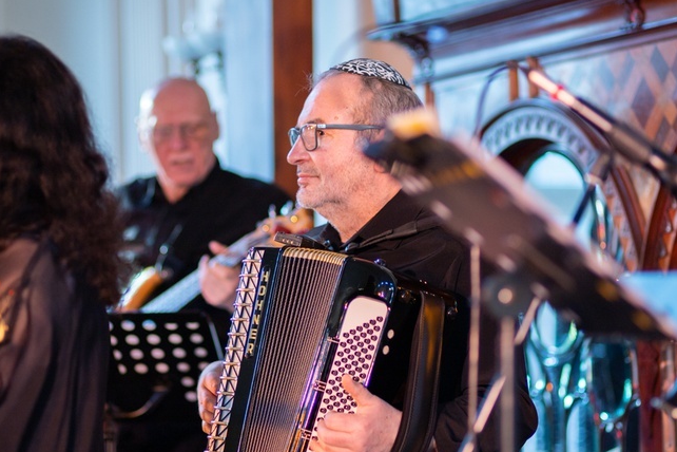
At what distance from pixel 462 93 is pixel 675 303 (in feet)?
6.04

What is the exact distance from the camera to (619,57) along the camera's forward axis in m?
4.11

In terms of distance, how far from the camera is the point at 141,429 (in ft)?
16.0

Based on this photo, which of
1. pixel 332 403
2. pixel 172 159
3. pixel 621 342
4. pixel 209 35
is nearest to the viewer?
pixel 332 403

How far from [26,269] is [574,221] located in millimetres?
1215

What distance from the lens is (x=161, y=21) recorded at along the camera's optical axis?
331 inches

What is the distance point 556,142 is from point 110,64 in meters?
5.08

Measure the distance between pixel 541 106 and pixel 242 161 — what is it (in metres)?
2.29

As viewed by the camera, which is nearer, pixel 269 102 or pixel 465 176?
pixel 465 176

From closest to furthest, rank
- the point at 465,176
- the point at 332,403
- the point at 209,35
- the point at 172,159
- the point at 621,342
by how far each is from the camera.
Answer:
the point at 465,176 → the point at 332,403 → the point at 621,342 → the point at 172,159 → the point at 209,35

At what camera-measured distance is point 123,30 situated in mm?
8615

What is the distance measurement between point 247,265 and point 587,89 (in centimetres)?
188

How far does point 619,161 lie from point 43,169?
2275mm

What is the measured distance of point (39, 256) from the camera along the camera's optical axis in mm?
2384

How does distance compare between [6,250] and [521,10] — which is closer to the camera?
[6,250]

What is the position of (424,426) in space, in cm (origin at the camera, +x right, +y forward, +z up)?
(24, 289, -55)

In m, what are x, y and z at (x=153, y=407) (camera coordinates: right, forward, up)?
(-0.83, 4.68, -0.81)

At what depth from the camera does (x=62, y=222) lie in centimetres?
245

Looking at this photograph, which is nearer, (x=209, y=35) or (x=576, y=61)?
(x=576, y=61)

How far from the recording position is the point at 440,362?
2898mm

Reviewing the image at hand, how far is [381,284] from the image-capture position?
111 inches

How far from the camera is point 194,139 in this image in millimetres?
5573

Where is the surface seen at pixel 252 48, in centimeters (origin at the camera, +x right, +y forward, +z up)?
(-50, 612, 104)
